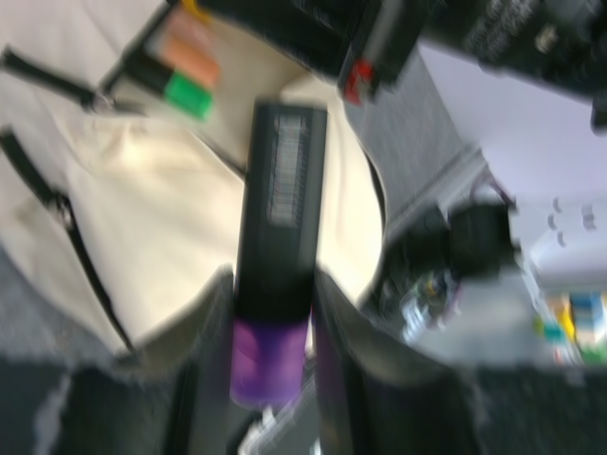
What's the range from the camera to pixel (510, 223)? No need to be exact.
0.43 meters
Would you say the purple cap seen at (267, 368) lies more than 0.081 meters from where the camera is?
yes
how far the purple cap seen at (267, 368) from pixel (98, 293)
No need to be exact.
0.16 meters
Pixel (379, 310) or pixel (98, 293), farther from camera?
pixel (379, 310)
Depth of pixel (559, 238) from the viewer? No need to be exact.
0.41 meters
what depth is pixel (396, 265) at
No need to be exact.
0.53 meters
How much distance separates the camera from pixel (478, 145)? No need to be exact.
0.75 meters
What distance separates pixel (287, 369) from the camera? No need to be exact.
0.13 meters
